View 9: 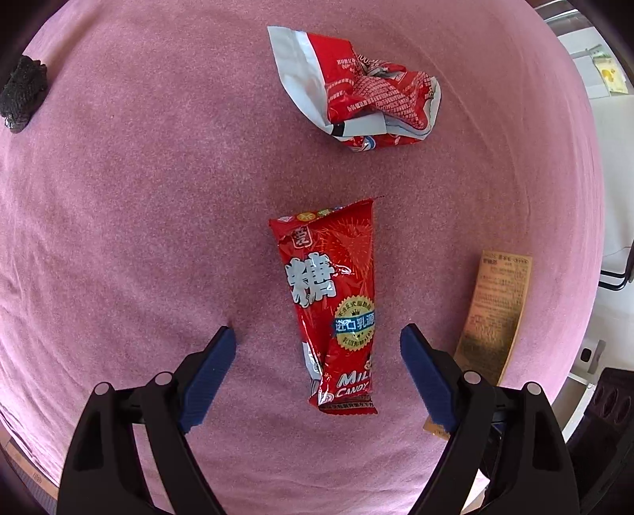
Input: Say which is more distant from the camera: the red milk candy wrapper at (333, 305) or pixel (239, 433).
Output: Pixel (239, 433).
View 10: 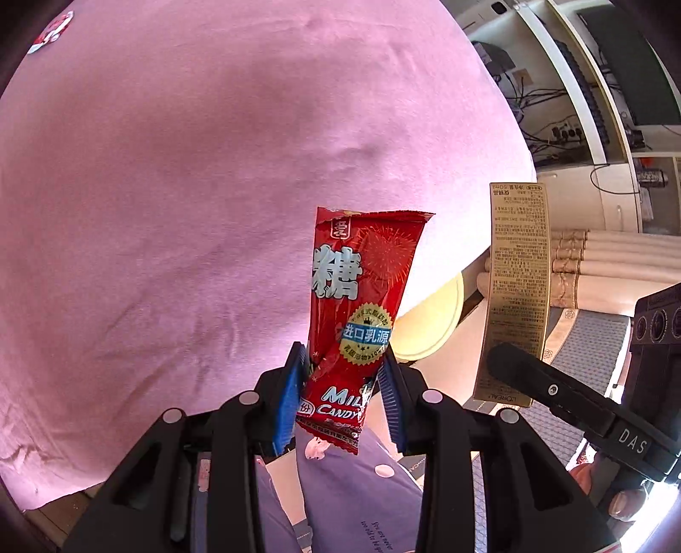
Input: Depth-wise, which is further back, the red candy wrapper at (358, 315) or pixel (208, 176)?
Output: Pixel (208, 176).
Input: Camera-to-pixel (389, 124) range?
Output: 0.206 m.
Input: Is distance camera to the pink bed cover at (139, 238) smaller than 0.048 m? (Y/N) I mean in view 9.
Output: N.
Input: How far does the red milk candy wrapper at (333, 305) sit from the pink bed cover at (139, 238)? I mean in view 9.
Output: 0.093 m.
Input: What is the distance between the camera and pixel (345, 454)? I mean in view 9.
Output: 0.131 m.
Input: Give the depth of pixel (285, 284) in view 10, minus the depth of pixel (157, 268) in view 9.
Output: 0.094 m.
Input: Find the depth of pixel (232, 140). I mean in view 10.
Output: 0.165 m.
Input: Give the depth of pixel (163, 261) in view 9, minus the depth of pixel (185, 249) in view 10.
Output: -0.068 m.
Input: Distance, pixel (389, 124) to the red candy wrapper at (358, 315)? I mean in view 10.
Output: 0.194 m.
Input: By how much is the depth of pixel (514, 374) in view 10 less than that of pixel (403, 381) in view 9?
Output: 0.031 m.
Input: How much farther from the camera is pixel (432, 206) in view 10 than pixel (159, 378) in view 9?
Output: 0.162 m.
